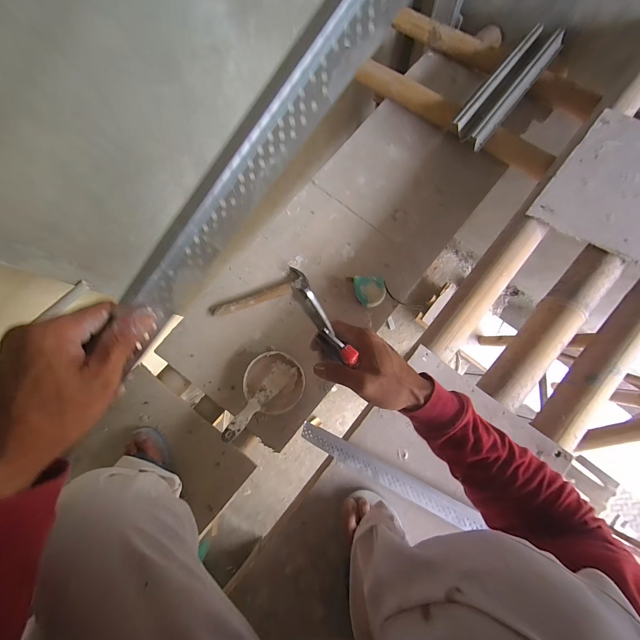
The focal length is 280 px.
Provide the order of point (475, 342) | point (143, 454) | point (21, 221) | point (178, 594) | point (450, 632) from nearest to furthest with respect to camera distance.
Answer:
point (450, 632)
point (178, 594)
point (21, 221)
point (143, 454)
point (475, 342)

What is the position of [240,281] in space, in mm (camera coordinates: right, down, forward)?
(-214, -103, 748)

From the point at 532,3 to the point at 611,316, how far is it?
970 millimetres

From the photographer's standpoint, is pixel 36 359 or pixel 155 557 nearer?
pixel 36 359

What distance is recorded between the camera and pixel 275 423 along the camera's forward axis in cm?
69.0

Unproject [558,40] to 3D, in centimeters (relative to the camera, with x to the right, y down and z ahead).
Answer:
(66.4, -78.0, 77.5)

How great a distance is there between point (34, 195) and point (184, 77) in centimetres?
31.4

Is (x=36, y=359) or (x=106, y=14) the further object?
(x=106, y=14)

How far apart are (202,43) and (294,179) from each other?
62.3 cm

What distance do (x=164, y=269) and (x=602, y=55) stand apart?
1342mm

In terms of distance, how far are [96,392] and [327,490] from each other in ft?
1.418

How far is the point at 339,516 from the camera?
48.0 cm

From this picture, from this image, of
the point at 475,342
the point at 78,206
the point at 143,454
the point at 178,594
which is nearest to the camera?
the point at 178,594

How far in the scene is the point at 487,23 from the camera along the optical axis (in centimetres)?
93.9

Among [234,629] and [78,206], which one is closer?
[234,629]

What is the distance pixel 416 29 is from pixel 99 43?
0.950 meters

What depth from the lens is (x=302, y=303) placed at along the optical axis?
0.744m

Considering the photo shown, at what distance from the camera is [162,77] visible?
0.465 metres

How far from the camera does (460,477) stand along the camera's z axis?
0.322 meters

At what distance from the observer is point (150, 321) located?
0.206 metres

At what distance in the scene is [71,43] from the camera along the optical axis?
36.5 centimetres

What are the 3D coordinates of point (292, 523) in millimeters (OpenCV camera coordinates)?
(-49, 357, 488)

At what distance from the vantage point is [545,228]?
58.0cm
